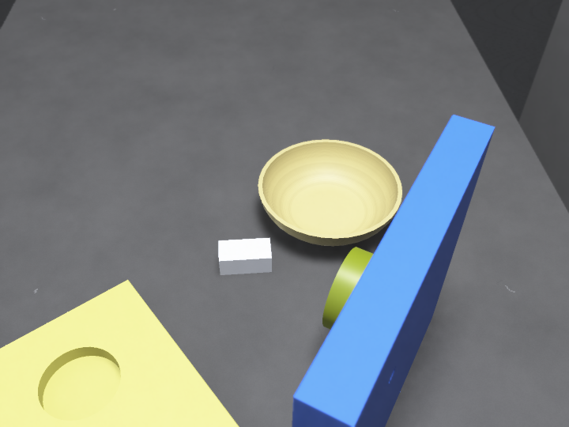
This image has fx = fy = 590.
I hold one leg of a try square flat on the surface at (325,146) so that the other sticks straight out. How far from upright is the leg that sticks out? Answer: 76°
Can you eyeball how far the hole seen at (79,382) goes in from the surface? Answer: 1.0 centimeters
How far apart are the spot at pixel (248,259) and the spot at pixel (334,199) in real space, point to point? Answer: 9.4 centimeters
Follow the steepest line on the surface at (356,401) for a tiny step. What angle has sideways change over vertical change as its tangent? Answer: 90°
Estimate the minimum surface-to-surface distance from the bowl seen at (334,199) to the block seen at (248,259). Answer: 1.0 centimeters
